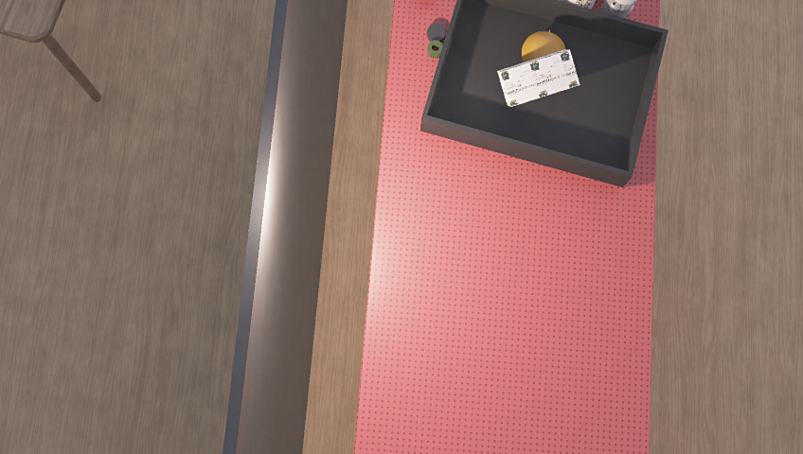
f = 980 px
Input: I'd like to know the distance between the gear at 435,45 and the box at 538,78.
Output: 0.24 meters.
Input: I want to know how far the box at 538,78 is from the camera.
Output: 1.77 meters.
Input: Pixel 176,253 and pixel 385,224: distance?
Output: 1.02 meters.
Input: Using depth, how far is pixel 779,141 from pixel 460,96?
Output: 1.28 meters.
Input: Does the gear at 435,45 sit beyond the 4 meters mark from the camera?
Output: No.
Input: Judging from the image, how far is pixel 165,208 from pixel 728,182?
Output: 1.56 meters.
